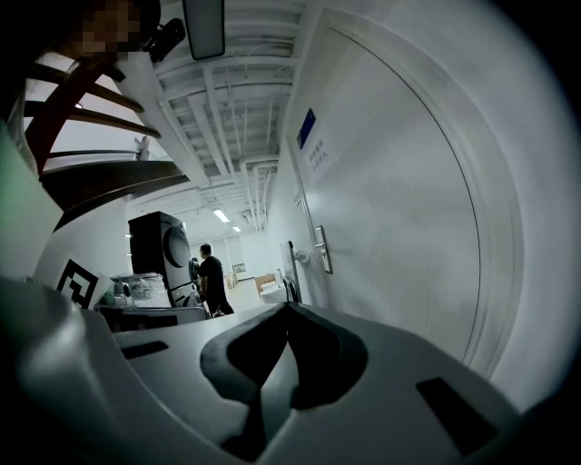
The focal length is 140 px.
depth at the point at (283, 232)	228.5 cm
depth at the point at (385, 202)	40.1 cm
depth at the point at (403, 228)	35.4 cm
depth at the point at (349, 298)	71.0 cm
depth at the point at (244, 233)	460.2 cm
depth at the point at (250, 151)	174.8 cm
